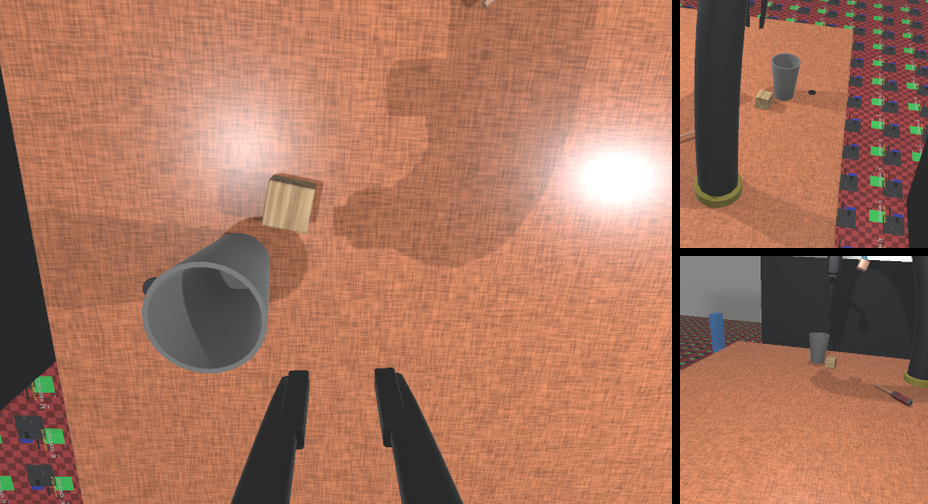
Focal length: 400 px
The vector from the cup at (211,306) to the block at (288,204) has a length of 9 centimeters.
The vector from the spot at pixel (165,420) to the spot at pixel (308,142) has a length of 27 centimeters.
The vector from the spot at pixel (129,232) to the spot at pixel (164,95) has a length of 10 centimeters.
